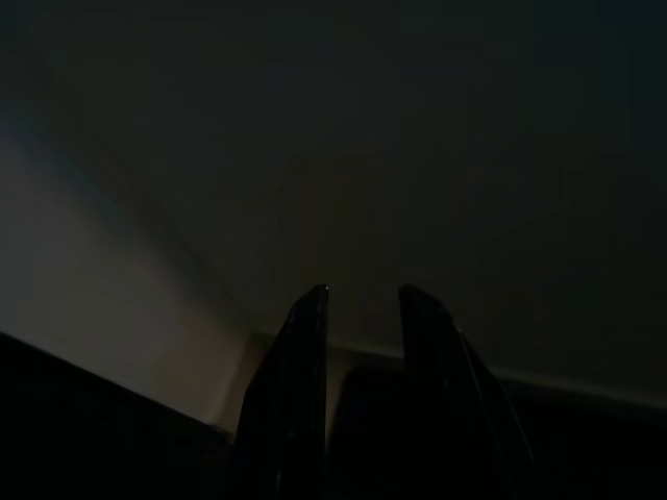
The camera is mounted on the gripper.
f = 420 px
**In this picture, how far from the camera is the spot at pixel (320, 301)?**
102 mm.

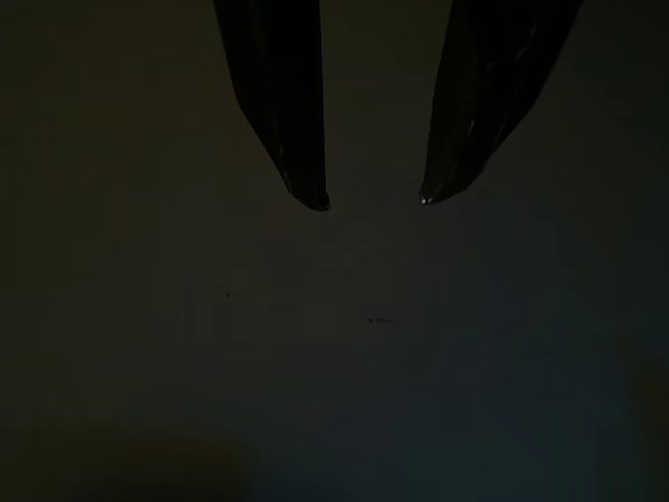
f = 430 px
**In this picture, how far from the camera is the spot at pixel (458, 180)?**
91 mm.

